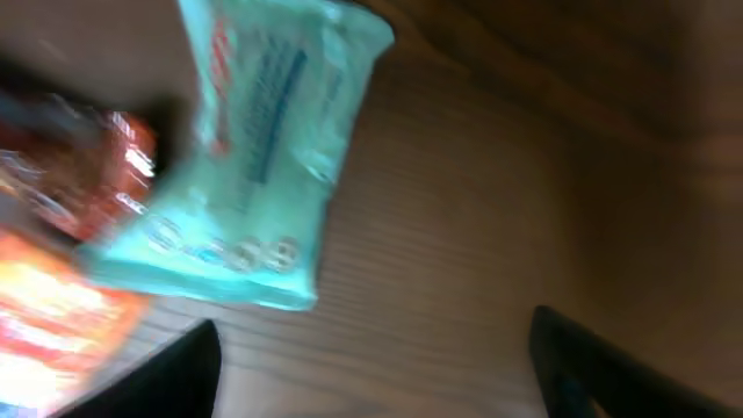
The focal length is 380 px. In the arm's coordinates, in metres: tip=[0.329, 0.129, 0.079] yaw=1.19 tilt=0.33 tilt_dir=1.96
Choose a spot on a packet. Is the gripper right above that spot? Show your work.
Packet: pixel (221, 245)
Where the gripper would land: (323, 244)
Error right in the image ≈ -0.043 m
Error up in the image ≈ 0.010 m
Image right, in the arm's axes = (cos(yaw), sin(yaw)) = (cos(1.19), sin(1.19)) = (0.372, 0.928)
Image up, in the arm's axes = (-sin(yaw), cos(yaw)) = (-0.928, 0.372)
Move = error right × image right + error up × image up = -0.043 × (0.372, 0.928) + 0.010 × (-0.928, 0.372) = (-0.025, -0.036) m
Goal = tip + move = (0.329, 0.129) + (-0.025, -0.036) = (0.304, 0.093) m
Length of the move = √((-0.025)² + (-0.036)²) = 0.044 m
Lined up (within 0.02 m)? 0.044 ≥ 0.02, so no
